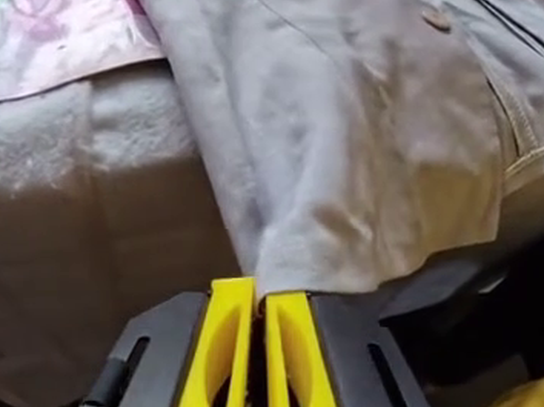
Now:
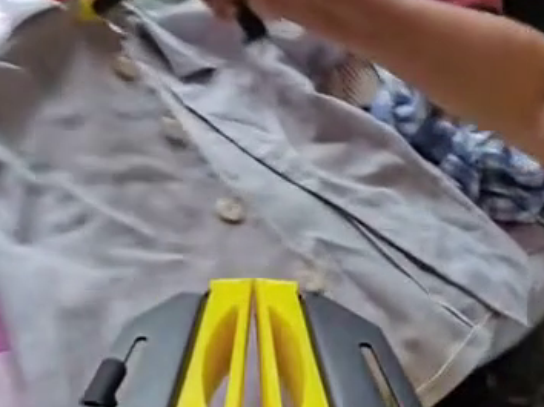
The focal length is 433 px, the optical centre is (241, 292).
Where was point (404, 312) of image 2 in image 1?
[533, 73]
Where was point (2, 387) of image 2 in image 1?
[134, 31]
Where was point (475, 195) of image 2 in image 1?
out of view
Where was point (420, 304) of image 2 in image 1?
out of view
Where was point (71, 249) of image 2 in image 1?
out of view
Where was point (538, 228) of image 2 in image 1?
out of view
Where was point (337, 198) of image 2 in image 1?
out of view
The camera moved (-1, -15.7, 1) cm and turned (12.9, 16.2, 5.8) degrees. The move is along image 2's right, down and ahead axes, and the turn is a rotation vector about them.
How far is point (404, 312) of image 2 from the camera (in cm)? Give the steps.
Same point in image 1: (533, 73)
Lens distortion: too large to triangulate
Depth by eye: about 39.4 cm
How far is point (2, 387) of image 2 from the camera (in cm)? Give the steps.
Same point in image 1: (134, 31)
Lens distortion: too large to triangulate
Depth by eye: about 23.7 cm
